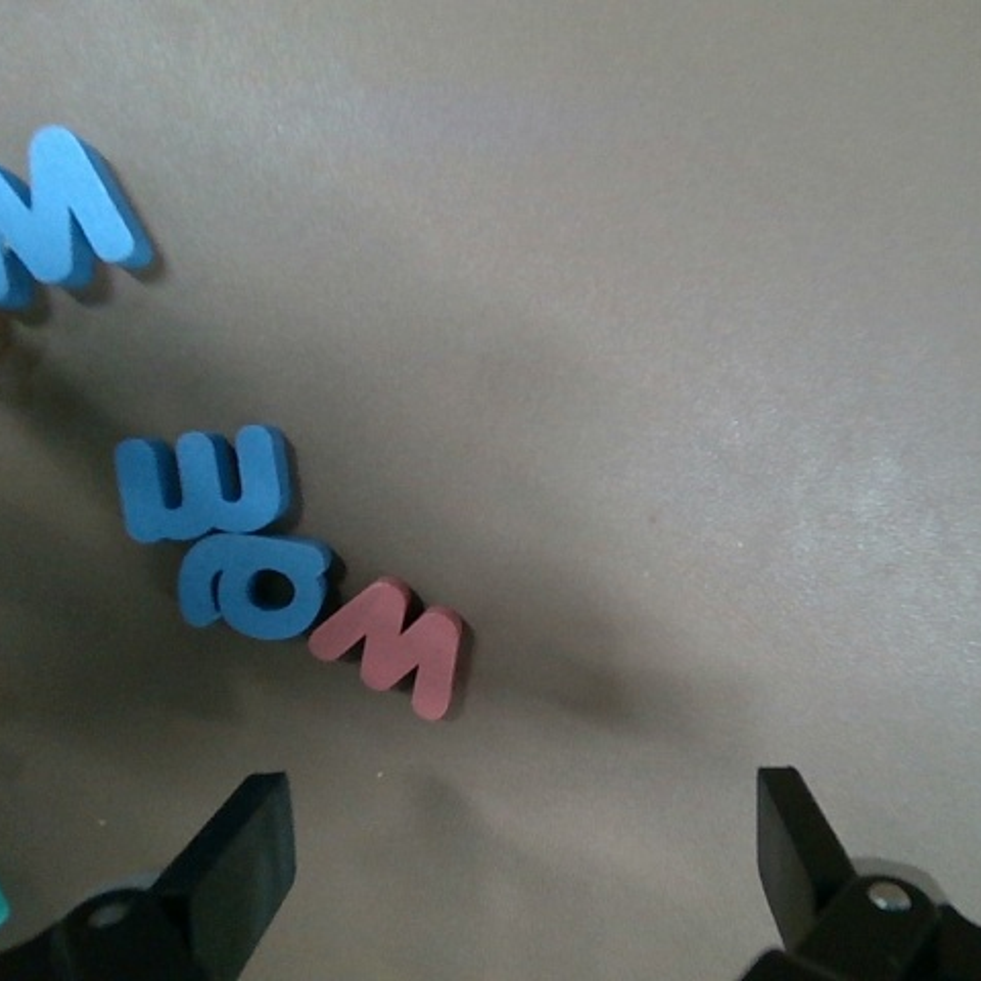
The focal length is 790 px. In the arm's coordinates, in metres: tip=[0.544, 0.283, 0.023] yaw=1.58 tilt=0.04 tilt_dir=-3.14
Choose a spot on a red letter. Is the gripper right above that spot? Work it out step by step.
Red letter: at (426, 648)
Where the gripper would land: (533, 730)
Offset right in the image ≈ -0.024 m
Offset up in the image ≈ 0.022 m
Image right, in the arm's axes = (cos(yaw), sin(yaw)) = (cos(1.58), sin(1.58)) = (-0.009, 1.000)
Image up, in the arm's axes = (-sin(yaw), cos(yaw)) = (-1.000, -0.009)
Move = offset right * image right + offset up * image up = -0.024 * (-0.009, 1.000) + 0.022 * (-1.000, -0.009) = (-0.022, -0.024) m
Goal = tip + move = (0.544, 0.283) + (-0.022, -0.024) = (0.522, 0.259) m
Length of the move = sqrt((-0.022)^2 + (-0.024)^2) = 0.033 m
Lined up (within 0.02 m)? 0.033 >= 0.02, so no
